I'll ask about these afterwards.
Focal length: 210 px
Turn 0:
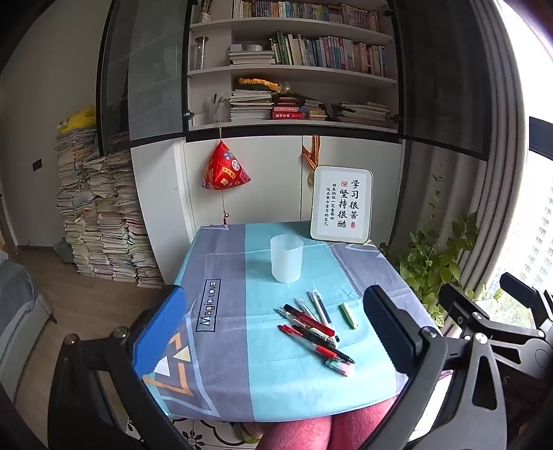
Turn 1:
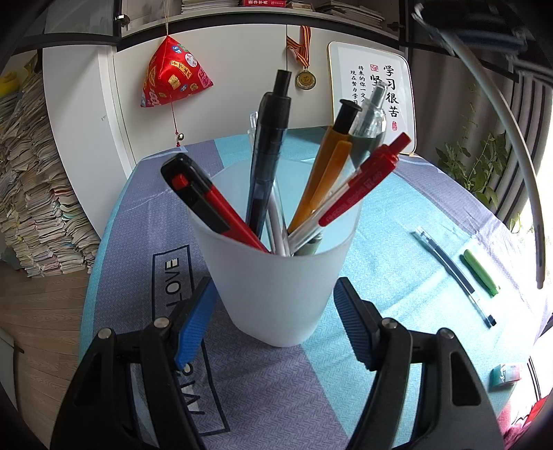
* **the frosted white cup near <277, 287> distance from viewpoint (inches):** 3
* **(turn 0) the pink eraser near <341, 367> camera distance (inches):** 11
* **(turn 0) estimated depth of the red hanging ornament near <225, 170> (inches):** 30
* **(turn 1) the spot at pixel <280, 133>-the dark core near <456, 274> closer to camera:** spot at pixel <280, 133>
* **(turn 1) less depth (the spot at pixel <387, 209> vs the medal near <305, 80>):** spot at pixel <387, 209>
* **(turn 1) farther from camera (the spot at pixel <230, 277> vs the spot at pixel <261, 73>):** spot at pixel <261, 73>
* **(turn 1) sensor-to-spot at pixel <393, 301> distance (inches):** 6
